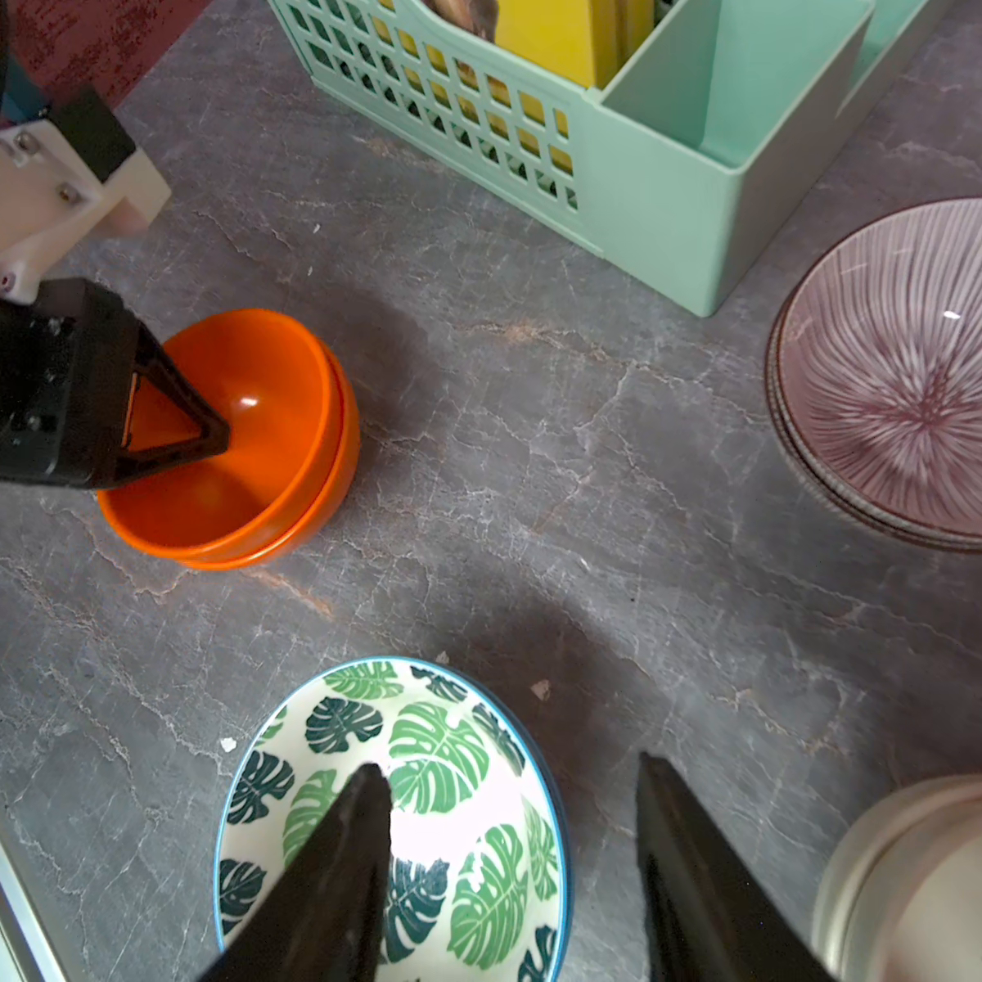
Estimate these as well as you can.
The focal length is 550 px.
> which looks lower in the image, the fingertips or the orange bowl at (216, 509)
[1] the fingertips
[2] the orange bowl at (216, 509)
[1] the fingertips
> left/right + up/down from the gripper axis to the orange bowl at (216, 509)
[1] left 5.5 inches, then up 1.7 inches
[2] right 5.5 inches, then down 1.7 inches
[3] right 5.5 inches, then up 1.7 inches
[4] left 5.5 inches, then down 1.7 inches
[4] left 5.5 inches, then down 1.7 inches
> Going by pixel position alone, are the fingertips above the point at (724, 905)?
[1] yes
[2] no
[1] yes
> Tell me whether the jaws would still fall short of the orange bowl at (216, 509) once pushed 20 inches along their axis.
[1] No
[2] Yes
[1] No
